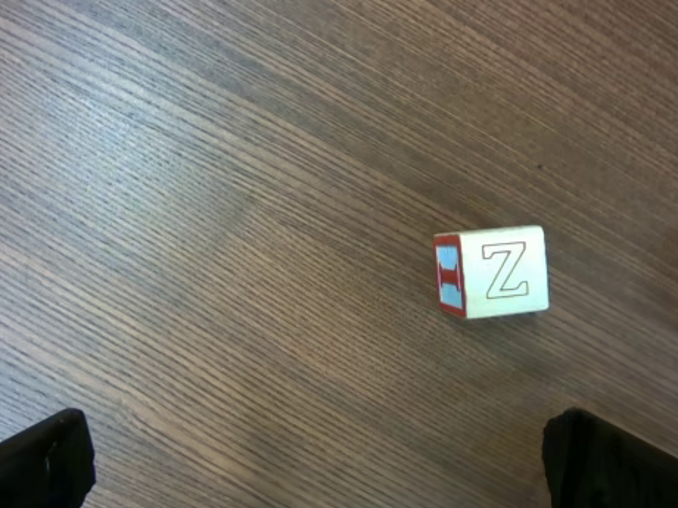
Could you estimate how far the pale cube at column 491, row 259 is from the fingertips of the gripper? 0.095 metres.
